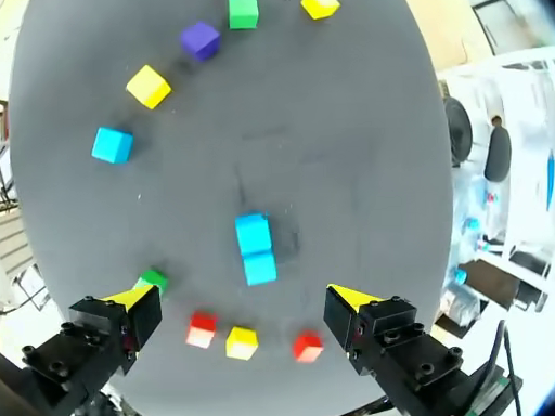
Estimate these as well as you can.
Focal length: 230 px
Estimate how far from the lens the spot at (344, 69) is. A rough figure will do. 23 centimeters
Say how much deeper the spot at (397, 224) sits than the spot at (313, 64). A rough figure will do. 7 centimeters
Please give distance of the spot at (397, 224) from the spot at (351, 261). A rough figure will do. 9 centimeters
Report the depth value at the spot at (173, 218). A rough figure will do. 23 centimeters
What's the depth to the spot at (401, 185)? A rough figure will do. 28 centimeters
I want to know how far the spot at (297, 380) is from the camera. A rough figure will do. 32 centimeters
How much distance separates the camera from the spot at (351, 261)? A rough figure will do. 29 centimeters
